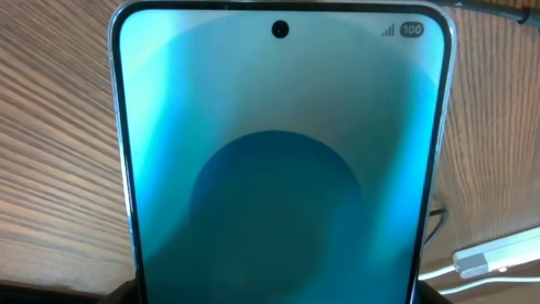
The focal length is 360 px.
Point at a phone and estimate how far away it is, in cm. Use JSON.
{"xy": [281, 94], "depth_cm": 6.9}
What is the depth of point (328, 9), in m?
0.063
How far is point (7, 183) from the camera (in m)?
0.179
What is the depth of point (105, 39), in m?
0.123
